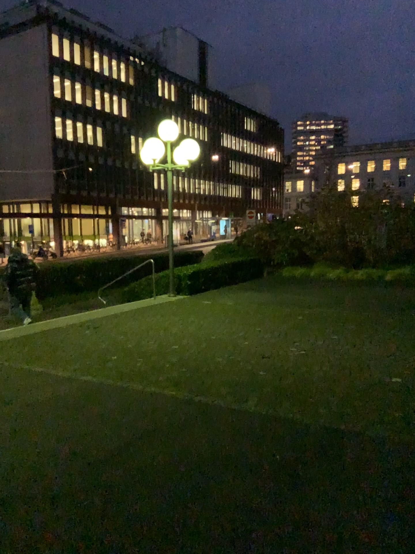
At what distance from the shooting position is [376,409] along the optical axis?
4.03m

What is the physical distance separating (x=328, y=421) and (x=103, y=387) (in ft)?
7.49

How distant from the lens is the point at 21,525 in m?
2.56

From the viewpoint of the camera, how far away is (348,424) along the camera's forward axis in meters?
3.74

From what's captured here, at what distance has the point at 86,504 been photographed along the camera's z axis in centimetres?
275

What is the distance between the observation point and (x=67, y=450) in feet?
11.3

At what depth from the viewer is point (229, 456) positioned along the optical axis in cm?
327

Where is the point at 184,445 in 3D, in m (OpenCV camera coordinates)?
(-0.17, 1.31, 3.45)

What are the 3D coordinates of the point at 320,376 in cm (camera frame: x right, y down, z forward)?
(119, 111, 486)

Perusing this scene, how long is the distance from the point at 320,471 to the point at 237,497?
2.01ft

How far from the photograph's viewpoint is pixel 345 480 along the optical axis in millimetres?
2912

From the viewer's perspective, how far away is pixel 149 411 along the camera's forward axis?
4.12 m

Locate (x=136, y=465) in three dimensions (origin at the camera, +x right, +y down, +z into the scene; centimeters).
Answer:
(-49, 134, 319)

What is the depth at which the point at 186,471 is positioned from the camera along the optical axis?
10.1 ft
